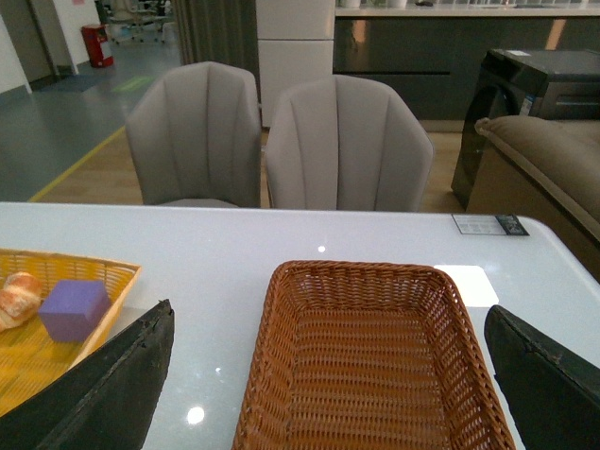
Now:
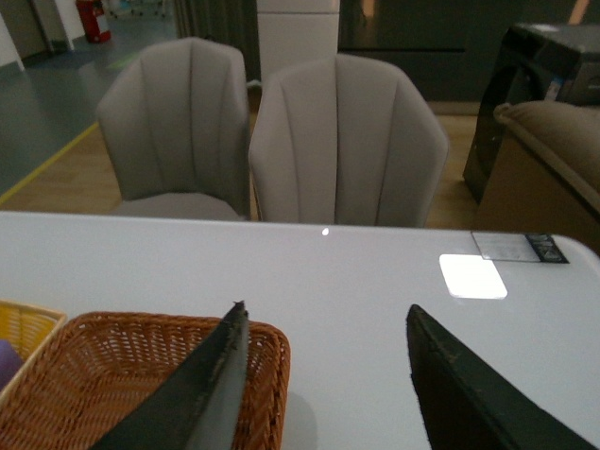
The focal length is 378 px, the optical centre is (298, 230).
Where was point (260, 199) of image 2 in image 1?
[273, 197]
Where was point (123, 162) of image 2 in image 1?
[146, 170]
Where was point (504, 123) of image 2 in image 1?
[484, 135]
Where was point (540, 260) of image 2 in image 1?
[507, 233]
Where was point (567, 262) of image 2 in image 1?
[528, 234]
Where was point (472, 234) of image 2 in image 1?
[453, 216]
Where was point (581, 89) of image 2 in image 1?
[549, 105]
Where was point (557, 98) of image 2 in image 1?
[529, 113]
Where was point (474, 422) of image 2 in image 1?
on the gripper
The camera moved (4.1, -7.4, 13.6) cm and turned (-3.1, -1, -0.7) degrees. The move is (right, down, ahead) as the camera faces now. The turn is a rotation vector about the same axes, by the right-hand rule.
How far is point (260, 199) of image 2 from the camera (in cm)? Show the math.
In image 1: (273, 197)
Lens distortion: small
Without the rotation = (273, 197) rotated by (3.1, 1, 0.7) degrees = (280, 176)
Disparity in y = 176 − 199 = -23 px
Pixels from centre = 176 − 230 = -54 px
Depth = (focal length × move down − pixels from centre × move ahead) / disparity = (378 × (-7.4) − (-54) × 13.6) / (-23) = (-2797.2 − (-734.4)) / (-23) = -2062.8 / (-23) = 89.7 cm
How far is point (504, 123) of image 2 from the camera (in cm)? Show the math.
In image 1: (484, 135)
Lens distortion: small
Without the rotation = (484, 135) rotated by (3.1, 1, 0.7) degrees = (496, 114)
Disparity in y = 114 − 123 = -9 px, too small to triangulate
Depth ≈ 139.4 cm
